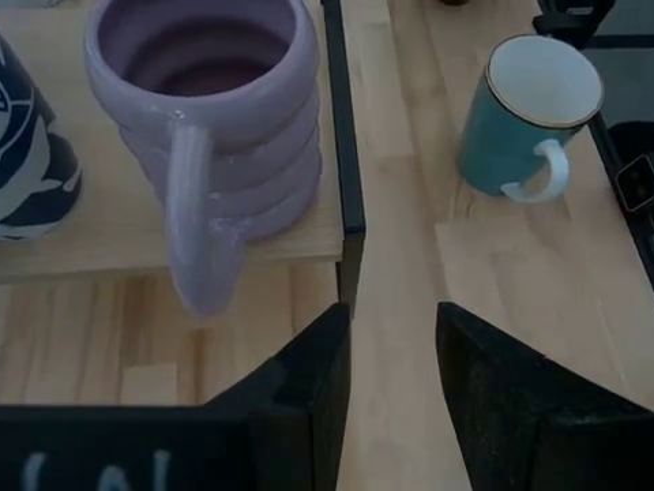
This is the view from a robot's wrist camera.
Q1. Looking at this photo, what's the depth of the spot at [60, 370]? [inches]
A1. Roughly 14.0 in.

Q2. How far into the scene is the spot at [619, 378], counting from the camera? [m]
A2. Roughly 0.355 m.

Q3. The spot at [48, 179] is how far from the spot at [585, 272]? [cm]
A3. Roughly 41.8 cm.

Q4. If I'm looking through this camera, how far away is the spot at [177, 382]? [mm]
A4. Roughly 354 mm.

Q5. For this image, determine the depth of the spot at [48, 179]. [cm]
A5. Roughly 22.3 cm.

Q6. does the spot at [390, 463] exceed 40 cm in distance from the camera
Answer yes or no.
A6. No.

